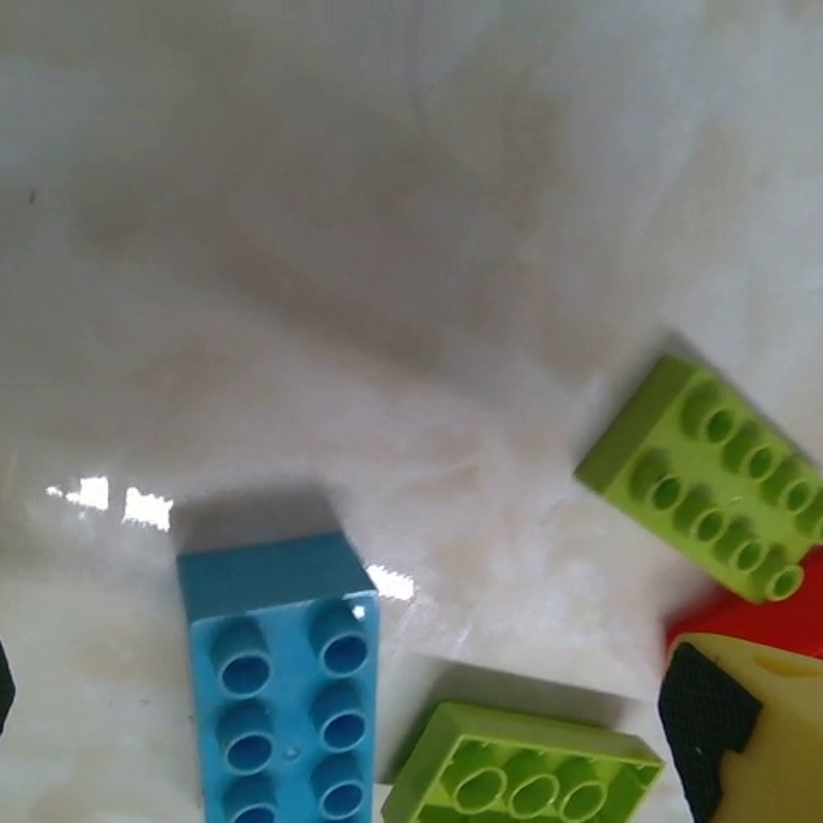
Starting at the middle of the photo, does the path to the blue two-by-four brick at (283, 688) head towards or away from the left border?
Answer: Towards
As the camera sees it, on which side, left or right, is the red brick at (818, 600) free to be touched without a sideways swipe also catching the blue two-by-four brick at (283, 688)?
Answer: Right
